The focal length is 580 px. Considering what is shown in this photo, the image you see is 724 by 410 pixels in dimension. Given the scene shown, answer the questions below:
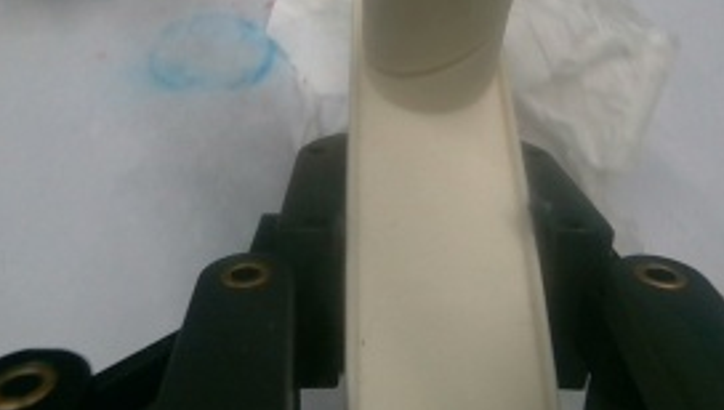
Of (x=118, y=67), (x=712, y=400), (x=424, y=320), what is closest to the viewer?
(x=712, y=400)

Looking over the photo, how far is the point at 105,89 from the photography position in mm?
211

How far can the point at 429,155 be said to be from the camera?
0.302 feet

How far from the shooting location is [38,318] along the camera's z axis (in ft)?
0.538

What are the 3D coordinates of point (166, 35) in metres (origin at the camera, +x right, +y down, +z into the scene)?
(-0.078, -0.067, 0.227)

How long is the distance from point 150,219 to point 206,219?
0.017 meters

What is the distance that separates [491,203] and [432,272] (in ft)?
0.049

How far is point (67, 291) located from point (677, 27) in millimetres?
255

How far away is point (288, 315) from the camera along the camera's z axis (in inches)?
2.60

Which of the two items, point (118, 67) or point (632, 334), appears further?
point (118, 67)

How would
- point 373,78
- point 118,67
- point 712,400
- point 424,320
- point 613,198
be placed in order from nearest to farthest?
1. point 712,400
2. point 424,320
3. point 373,78
4. point 613,198
5. point 118,67

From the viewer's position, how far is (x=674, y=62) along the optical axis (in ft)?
0.758

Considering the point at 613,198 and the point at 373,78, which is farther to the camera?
the point at 613,198

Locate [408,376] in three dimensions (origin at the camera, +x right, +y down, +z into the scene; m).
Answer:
(0.006, 0.021, 0.074)

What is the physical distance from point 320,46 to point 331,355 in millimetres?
166

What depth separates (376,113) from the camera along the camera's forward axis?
0.318ft

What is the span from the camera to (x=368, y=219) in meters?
0.086

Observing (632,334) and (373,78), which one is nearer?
(632,334)

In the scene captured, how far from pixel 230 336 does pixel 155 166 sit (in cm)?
14.4

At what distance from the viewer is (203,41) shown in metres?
0.227

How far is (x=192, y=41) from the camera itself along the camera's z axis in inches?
8.91

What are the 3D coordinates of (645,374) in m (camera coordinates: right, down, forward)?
(0.030, 0.018, 0.062)

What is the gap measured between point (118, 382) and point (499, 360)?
0.046 meters
